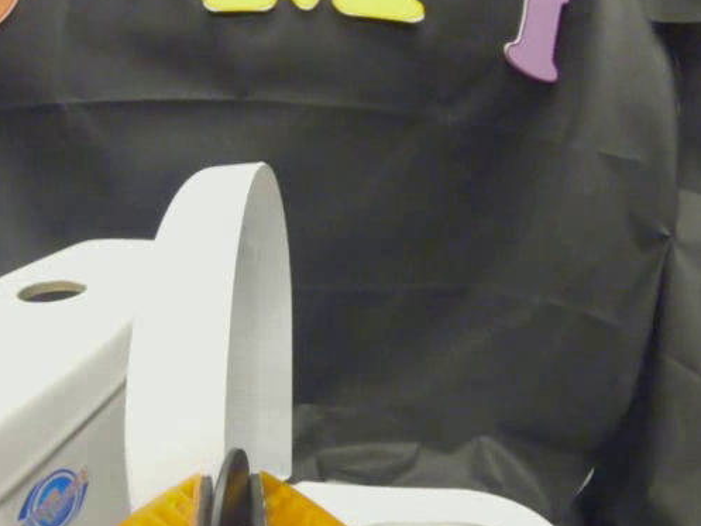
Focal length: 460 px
**Is the camera more than 6 cm away from the blue sticker at [54, 501]? Return a boolean.**
true

**Is the camera more than 40 cm away from pixel [483, 473]? Return a boolean.**
true

**Is the camera more than 57 cm away from pixel [186, 148]? Return a boolean.**
true

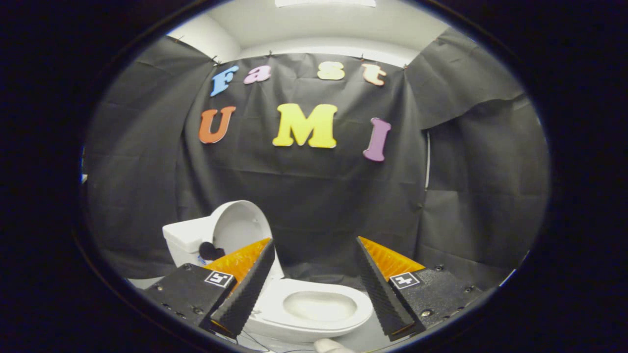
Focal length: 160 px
**Is the camera more than 43 cm away from pixel [288, 175]? Return a boolean.**
true

**Is the camera more than 70 cm away from pixel [341, 138]? Return a boolean.**
true

**Is the camera more than 60 cm away from pixel [414, 198]? Return a boolean.**
true

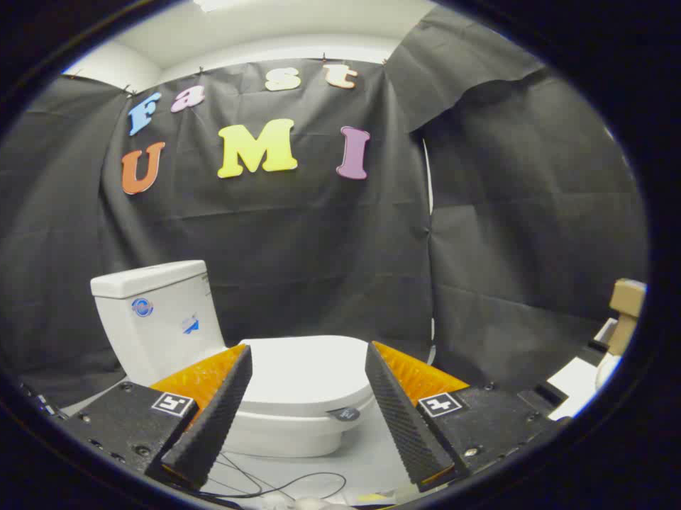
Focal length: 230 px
**Is the camera more than 70 cm away from pixel [296, 216]? Return a boolean.**
true

**Is the camera more than 49 cm away from pixel [342, 232]? Return a boolean.**
true

**Is the camera more than 300 cm away from pixel [360, 203]? Return a boolean.**
false

